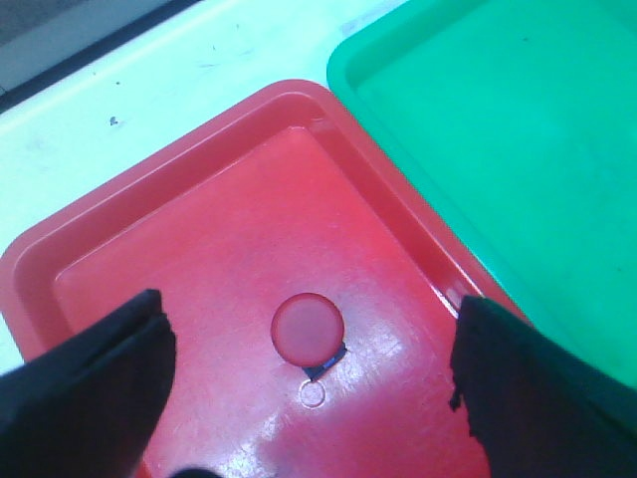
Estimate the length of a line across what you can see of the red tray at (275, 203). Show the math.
Physical size ≈ 22.9 cm
Opposite edges: (148, 447), (426, 205)
Size in the image = √((426 − 148)² + (447 − 205)²) = 369 px
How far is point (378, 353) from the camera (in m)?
0.315
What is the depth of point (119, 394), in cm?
8.4
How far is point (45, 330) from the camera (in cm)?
30.9
